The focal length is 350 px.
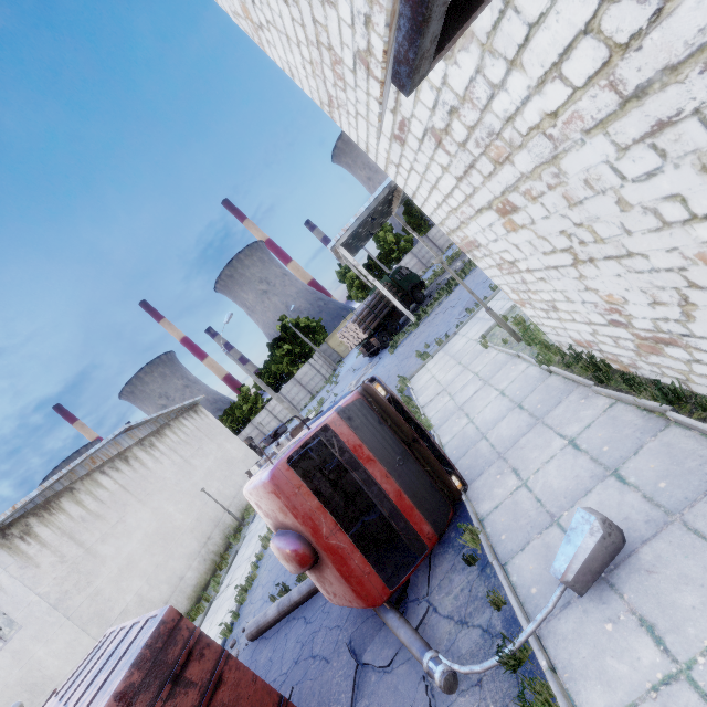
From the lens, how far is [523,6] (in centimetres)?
234

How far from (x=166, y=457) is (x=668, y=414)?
23.4 metres

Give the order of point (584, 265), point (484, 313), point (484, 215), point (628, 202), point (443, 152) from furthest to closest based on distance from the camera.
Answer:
point (484, 313) → point (484, 215) → point (443, 152) → point (584, 265) → point (628, 202)

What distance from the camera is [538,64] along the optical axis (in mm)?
2596

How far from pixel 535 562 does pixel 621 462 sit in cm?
179

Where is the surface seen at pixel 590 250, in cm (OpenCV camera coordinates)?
(264, -115, 395)

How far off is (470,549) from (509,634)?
4.94 feet

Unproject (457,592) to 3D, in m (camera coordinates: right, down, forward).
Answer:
(1.57, 3.60, 5.33)

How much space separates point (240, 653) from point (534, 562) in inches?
349

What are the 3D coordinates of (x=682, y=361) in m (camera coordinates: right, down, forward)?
(4.03, 0.10, 4.34)

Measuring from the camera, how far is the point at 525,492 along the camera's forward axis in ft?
18.8

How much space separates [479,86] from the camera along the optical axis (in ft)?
10.6

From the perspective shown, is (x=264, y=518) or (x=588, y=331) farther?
(x=264, y=518)

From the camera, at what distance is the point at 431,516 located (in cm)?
619

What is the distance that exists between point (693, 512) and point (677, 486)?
0.35m

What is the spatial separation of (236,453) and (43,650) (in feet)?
48.2

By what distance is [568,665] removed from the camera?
3594 mm

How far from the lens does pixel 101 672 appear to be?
5.21m

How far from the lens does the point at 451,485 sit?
6727mm

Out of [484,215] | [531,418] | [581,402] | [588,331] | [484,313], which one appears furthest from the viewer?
[484,313]

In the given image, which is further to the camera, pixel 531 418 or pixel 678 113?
pixel 531 418

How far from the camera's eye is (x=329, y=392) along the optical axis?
35.8 m

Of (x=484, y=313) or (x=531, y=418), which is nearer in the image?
(x=531, y=418)
